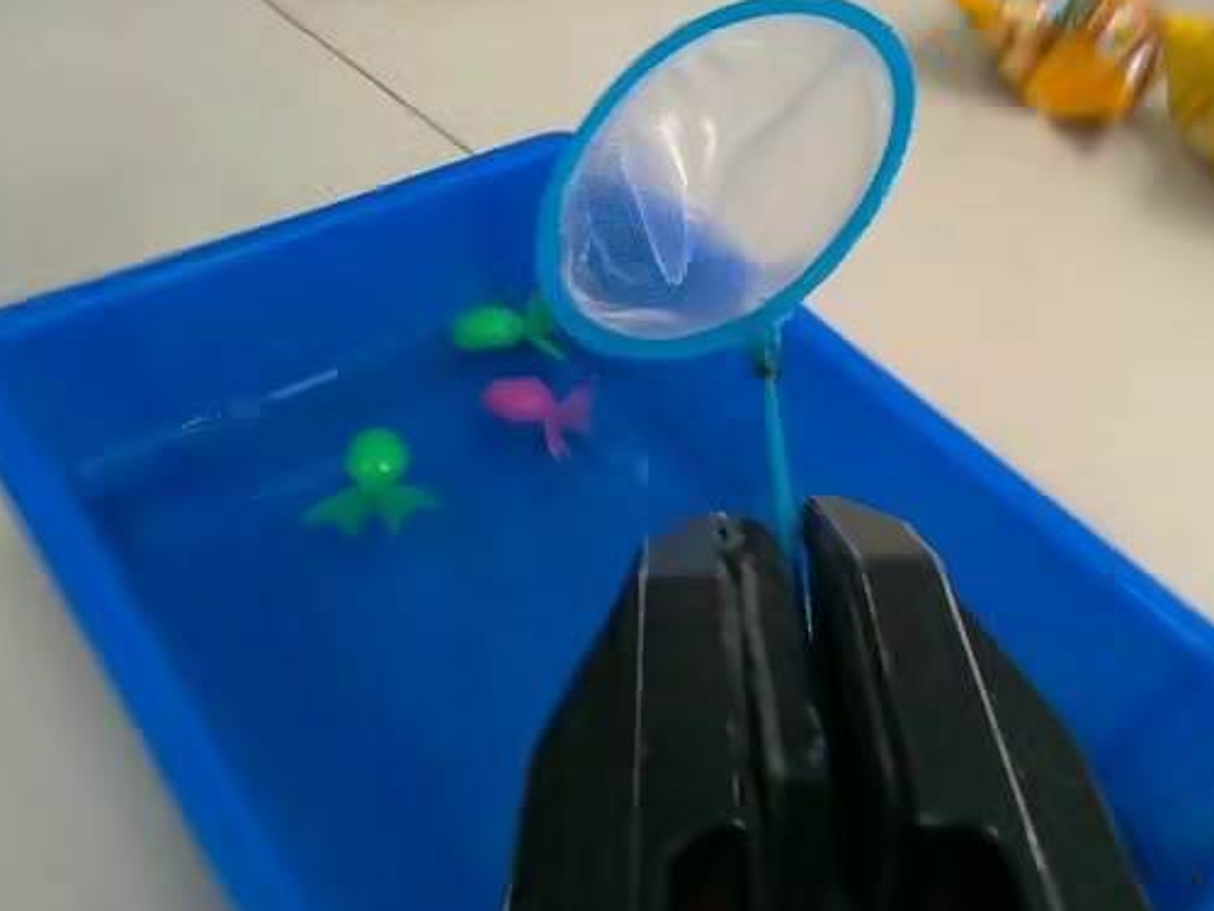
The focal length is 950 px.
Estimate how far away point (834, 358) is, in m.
0.256
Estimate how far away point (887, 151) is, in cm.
16.0
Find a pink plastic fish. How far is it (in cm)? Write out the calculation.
Position in the image: (518, 399)
Edges: (491, 410), (588, 423)
Size in pixels = sqrt((588 - 491)^2 + (423 - 410)^2) = 98 px
Actual size: about 3.1 cm
Distance = focal length * actual size / size in pixels = 950 * 3.1 / 98 = 30.1 cm
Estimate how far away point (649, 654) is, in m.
0.067
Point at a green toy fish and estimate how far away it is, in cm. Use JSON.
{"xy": [486, 329], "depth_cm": 31.1}
